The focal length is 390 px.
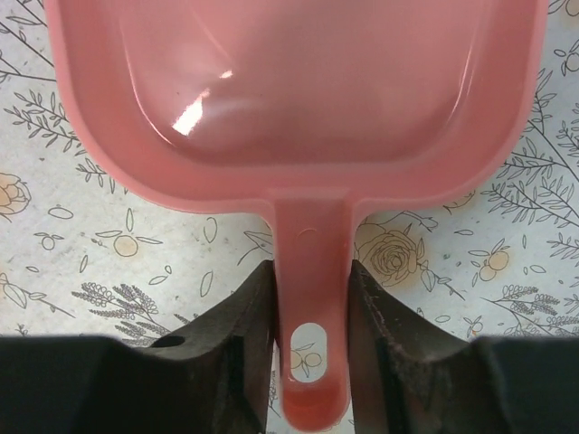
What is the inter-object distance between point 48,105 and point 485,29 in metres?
0.148

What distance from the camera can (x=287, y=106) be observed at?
130 millimetres

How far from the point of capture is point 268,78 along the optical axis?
0.419 feet

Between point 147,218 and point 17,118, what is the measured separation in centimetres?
5.3

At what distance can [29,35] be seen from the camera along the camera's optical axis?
12.9 cm

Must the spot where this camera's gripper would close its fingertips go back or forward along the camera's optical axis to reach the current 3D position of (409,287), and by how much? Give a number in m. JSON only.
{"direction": "forward", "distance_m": 0.026}

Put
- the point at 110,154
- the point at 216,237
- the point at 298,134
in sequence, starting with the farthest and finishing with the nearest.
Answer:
the point at 216,237 → the point at 298,134 → the point at 110,154

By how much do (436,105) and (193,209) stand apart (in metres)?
0.087

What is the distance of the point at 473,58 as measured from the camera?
126 mm

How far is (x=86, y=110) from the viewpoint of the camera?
0.364ft

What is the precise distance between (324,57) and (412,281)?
10.4 cm

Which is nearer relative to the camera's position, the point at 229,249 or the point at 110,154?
the point at 110,154

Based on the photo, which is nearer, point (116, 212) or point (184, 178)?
point (184, 178)

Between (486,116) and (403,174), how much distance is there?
0.032 metres

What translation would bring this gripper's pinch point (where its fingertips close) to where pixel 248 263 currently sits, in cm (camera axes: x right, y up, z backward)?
(-2.5, 0.1, -1.5)

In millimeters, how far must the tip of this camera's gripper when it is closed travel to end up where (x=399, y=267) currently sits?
46

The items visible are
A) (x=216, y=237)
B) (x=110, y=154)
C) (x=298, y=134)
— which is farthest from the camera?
(x=216, y=237)

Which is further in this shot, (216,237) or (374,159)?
(216,237)

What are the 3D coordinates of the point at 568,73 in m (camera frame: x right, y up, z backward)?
(0.108, 0.056, -0.145)

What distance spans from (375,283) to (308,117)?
5.9 cm

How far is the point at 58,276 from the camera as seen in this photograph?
0.525 ft

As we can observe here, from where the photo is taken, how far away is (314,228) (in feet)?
0.391

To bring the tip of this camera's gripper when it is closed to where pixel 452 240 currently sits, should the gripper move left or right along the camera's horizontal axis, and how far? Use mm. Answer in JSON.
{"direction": "right", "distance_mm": 63}

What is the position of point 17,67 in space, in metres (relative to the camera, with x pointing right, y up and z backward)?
(-0.088, 0.049, -0.132)

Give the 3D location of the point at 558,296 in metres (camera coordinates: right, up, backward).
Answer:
(0.132, -0.039, -0.183)

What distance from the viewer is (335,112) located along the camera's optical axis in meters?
0.131

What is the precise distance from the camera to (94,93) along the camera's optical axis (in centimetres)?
11.5
